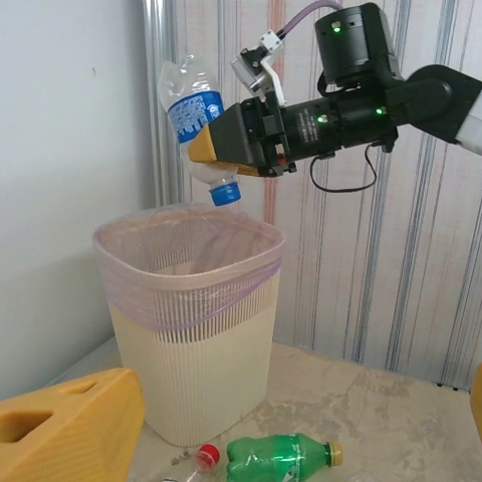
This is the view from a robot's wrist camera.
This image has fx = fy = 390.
Query: Distance, please: fingertips to the blue-capped bottle at pixel (189, 95).
A: 235 mm
B: 374 mm
Result: B
